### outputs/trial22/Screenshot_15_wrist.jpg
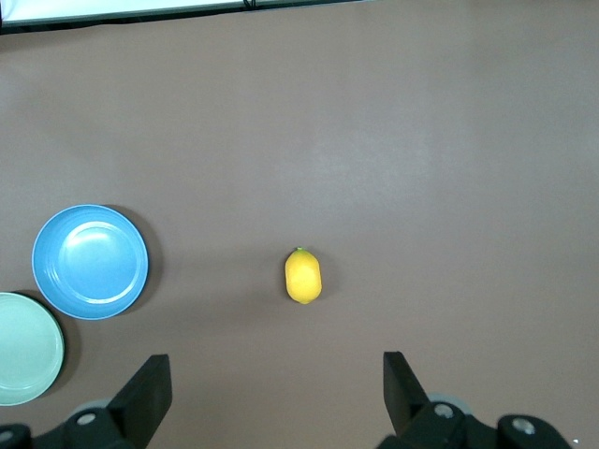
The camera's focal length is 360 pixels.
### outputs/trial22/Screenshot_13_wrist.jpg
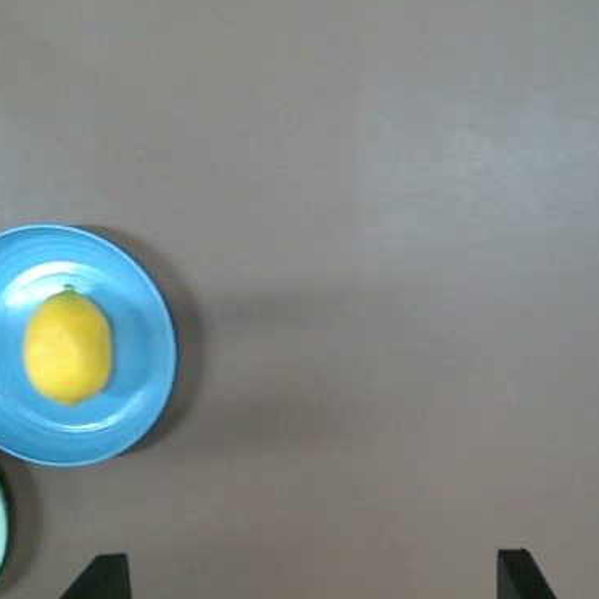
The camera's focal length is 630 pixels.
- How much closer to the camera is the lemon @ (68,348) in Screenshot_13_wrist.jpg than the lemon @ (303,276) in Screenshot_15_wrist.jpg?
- 0.107 metres
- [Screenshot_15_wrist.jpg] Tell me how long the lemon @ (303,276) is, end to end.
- 0.091 metres
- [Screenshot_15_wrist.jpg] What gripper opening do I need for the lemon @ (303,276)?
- 0.058 metres
